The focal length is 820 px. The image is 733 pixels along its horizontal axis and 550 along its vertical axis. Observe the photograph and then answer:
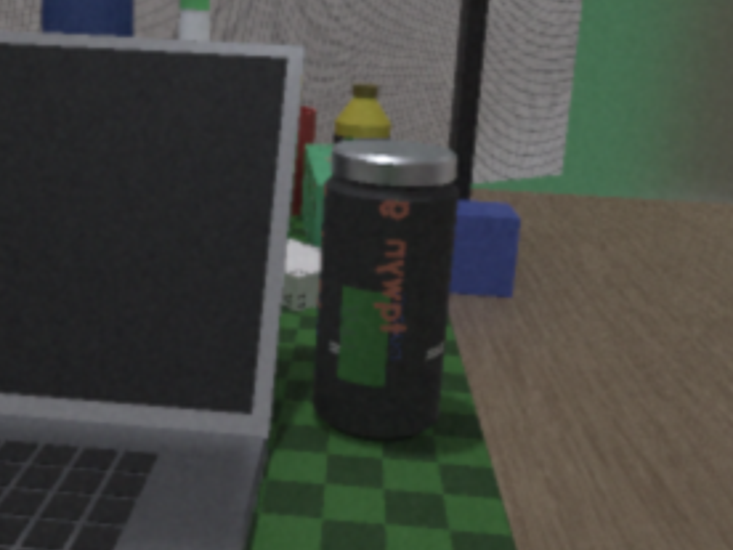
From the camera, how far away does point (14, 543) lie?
315mm

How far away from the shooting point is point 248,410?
1.355 feet

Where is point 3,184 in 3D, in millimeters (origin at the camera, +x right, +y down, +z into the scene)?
(-202, -50, 439)

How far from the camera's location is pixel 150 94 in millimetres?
456

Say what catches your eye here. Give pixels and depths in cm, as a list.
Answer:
- jar (383, 288): 40.8 cm

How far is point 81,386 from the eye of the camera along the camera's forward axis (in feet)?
1.35

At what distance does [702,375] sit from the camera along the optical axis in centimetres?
264.5

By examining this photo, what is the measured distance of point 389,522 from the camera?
0.37 m

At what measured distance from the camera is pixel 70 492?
13.79 inches

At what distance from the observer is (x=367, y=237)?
402mm

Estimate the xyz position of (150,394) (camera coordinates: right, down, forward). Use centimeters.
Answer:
(-11.0, 5.9, 41.3)
